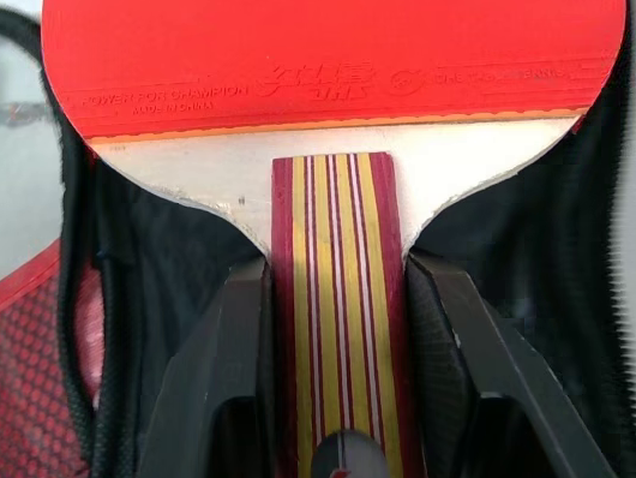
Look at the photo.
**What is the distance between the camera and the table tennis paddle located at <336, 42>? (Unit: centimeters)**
11 cm

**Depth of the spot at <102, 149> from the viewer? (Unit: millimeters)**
105 mm

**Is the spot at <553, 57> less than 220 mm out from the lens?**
yes

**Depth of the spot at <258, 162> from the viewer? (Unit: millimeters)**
101 mm

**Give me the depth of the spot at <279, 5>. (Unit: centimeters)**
11 cm

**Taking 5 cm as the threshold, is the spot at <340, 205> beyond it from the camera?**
yes

